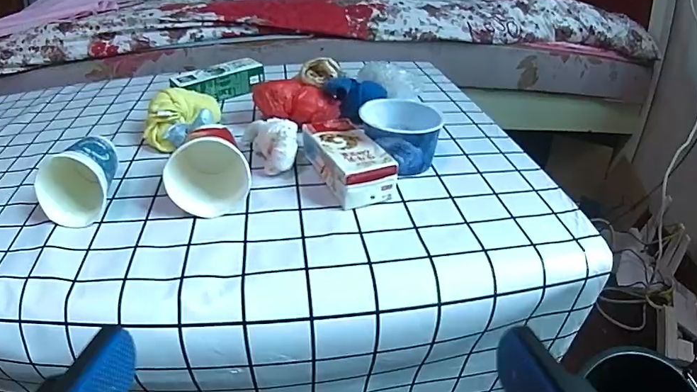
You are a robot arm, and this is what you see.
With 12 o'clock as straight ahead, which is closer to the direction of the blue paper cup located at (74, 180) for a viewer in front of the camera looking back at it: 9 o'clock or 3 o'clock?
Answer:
3 o'clock
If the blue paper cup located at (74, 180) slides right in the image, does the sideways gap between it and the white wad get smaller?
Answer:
yes
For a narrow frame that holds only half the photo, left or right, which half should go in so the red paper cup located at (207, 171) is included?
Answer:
left
